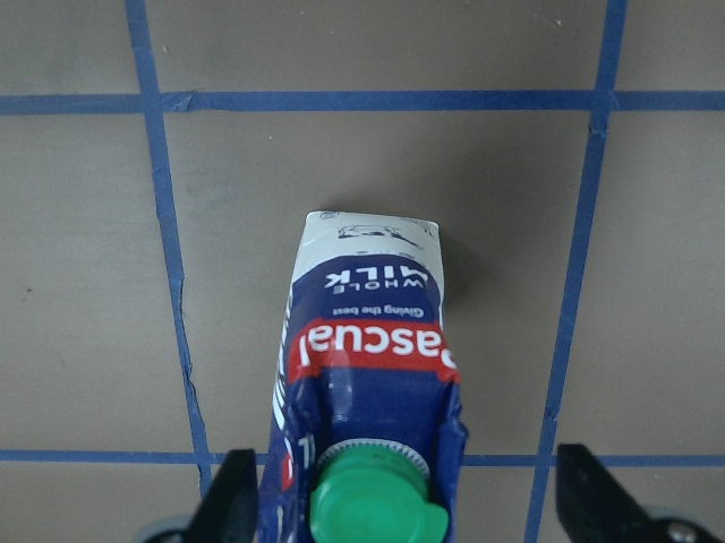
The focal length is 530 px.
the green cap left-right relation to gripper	Left.
